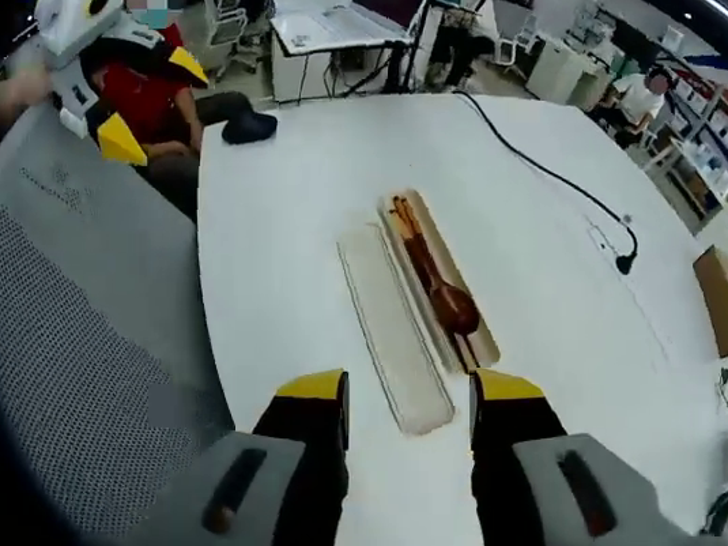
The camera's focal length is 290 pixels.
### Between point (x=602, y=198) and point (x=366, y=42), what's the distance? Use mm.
601 mm

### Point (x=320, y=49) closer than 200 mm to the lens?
No

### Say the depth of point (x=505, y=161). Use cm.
45.6 cm

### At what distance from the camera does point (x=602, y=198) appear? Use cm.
44.8 cm

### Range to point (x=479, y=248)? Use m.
0.350 m

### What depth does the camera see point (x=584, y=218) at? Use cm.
40.5 cm

